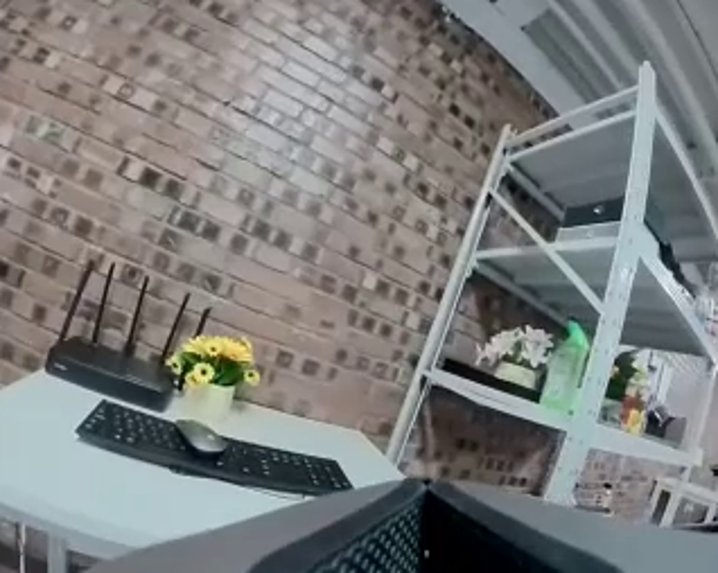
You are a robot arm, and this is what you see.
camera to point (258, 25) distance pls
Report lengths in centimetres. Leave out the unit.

91.2

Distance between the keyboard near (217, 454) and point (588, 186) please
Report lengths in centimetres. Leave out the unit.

137.1

